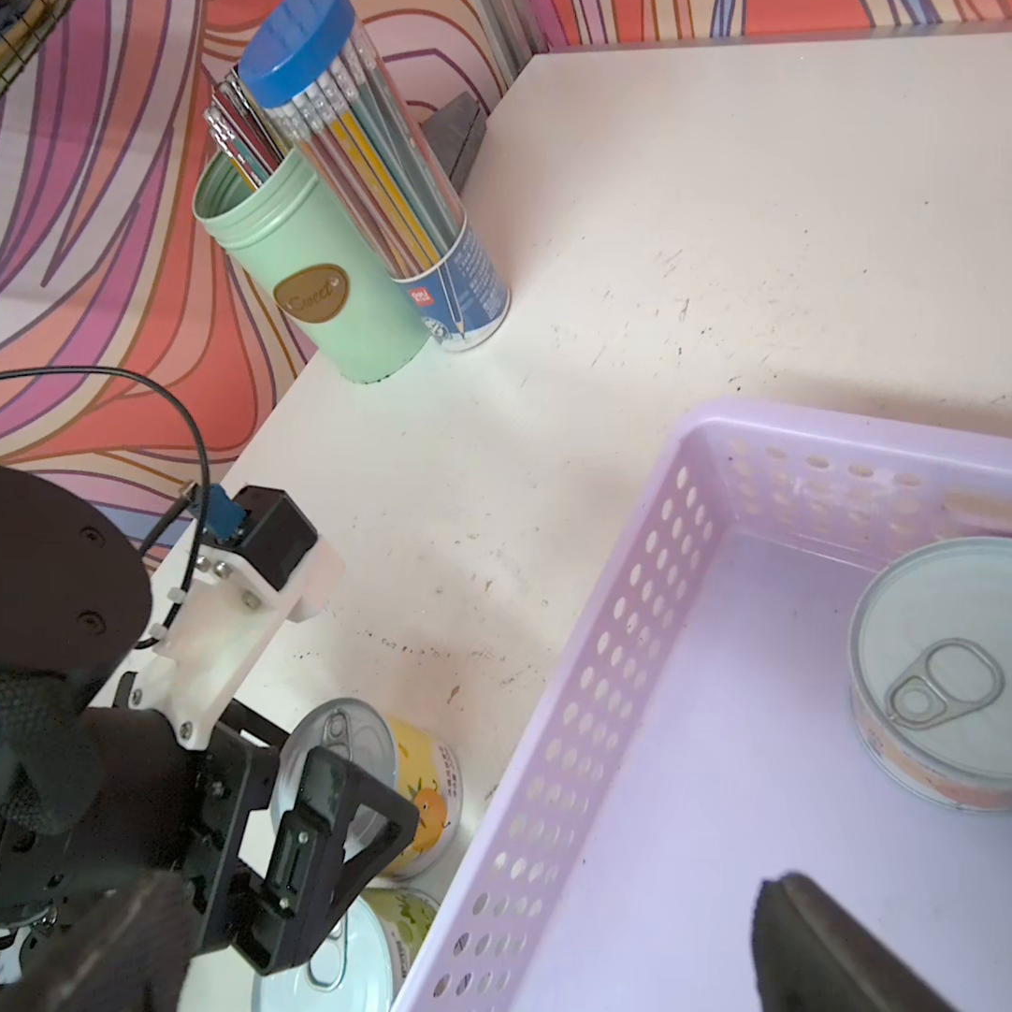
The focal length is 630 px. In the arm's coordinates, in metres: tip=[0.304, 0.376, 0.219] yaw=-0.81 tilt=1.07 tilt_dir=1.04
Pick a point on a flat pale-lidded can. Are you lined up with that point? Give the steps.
Flat pale-lidded can: pixel (1001, 675)
Going straight down, the gripper lands at: (714, 944)
Gap right in the image ≈ 0.108 m
Gap up in the image ≈ 0.066 m
Image right, in the arm's axes = (cos(yaw), sin(yaw)) = (cos(-0.81), sin(-0.81)) = (0.689, -0.724)
Image up, in the arm's axes = (-sin(yaw), cos(yaw)) = (0.724, 0.689)
Move = gap right × image right + gap up × image up = 0.108 × (0.689, -0.724) + 0.066 × (0.724, 0.689) = (0.122, -0.033) m
New position = tip + move = (0.304, 0.376) + (0.122, -0.033) = (0.426, 0.343) m
Distance to move = √(0.122² + (-0.033)²) = 0.126 m
Lined up (within 0.02 m)? 0.126 ≥ 0.02, so no
